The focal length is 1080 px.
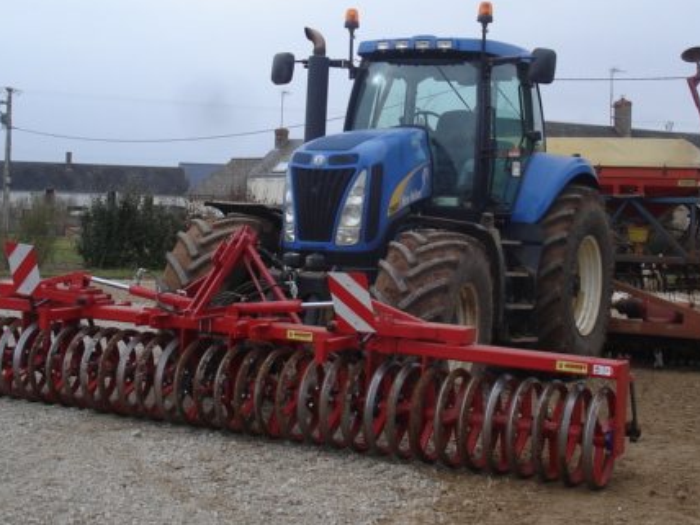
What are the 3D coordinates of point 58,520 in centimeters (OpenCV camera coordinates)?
(-122, 108, 460)

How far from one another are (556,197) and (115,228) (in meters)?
19.3

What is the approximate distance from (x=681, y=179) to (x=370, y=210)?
5348 millimetres

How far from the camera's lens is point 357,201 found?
7.06 m

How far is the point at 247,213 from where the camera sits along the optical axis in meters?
8.22

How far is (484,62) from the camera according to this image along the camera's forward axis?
7861 millimetres

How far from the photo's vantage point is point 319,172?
23.5ft

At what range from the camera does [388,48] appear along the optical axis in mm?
8122

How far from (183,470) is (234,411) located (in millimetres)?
840

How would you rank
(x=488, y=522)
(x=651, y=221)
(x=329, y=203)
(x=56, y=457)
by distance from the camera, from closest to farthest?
(x=488, y=522), (x=56, y=457), (x=329, y=203), (x=651, y=221)

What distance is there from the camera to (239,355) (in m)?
6.64

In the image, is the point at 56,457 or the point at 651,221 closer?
the point at 56,457

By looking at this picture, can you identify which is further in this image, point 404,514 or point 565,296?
point 565,296

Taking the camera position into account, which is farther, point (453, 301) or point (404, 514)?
point (453, 301)

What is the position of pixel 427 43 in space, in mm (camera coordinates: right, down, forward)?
(576, -1626, 7965)

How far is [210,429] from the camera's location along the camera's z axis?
6.54 m

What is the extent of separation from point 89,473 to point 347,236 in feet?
8.07

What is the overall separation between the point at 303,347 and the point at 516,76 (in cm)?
311

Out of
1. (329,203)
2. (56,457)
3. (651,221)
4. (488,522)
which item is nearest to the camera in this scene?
(488,522)

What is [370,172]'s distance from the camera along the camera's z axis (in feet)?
23.1

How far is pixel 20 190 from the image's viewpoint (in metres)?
77.0

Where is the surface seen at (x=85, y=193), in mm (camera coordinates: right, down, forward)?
(-19015, -4961, 78390)

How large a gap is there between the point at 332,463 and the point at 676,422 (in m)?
2.84
